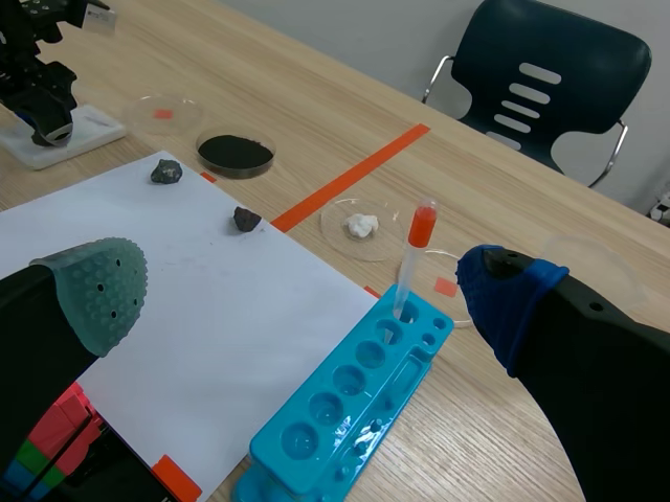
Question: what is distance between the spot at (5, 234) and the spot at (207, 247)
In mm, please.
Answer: around 162 mm

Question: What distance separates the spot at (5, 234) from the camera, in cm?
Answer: around 33.5 cm

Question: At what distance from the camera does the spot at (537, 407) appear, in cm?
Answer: around 32.1 cm

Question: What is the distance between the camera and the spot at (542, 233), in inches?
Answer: around 18.9 in

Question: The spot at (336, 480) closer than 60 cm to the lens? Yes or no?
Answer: yes

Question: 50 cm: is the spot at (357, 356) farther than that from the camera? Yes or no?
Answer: no

